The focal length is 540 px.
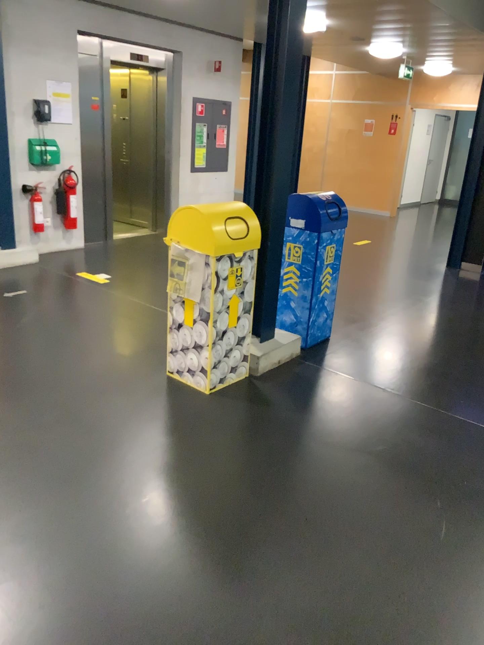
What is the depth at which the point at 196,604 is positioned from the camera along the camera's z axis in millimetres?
1754

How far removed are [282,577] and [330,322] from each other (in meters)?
2.47

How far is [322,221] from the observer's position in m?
3.64

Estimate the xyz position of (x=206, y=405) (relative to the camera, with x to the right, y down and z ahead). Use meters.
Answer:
(-0.19, 0.50, 3.01)

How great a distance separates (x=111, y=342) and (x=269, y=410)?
133 centimetres

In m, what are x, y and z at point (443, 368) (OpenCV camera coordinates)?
(1.38, 0.36, 3.68)

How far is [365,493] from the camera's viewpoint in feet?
7.71

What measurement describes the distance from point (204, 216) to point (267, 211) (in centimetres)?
59

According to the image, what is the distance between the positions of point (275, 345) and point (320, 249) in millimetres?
724

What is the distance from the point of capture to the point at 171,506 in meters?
2.19

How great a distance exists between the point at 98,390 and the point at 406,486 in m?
1.71

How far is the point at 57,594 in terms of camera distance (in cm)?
175

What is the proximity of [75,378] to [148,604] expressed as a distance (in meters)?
1.70

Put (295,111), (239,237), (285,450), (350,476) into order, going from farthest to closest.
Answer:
(295,111) → (239,237) → (285,450) → (350,476)

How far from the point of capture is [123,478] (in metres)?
2.34

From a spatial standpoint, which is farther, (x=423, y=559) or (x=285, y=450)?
(x=285, y=450)

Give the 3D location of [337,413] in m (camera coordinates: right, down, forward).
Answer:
(0.54, 0.54, 3.00)

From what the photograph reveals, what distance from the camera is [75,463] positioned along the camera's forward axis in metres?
2.41

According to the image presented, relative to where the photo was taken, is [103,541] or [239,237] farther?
[239,237]

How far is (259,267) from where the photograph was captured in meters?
3.43

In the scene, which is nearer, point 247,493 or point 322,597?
point 322,597

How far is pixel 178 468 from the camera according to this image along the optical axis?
244 centimetres

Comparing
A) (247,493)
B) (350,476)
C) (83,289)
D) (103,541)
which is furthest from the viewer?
(83,289)
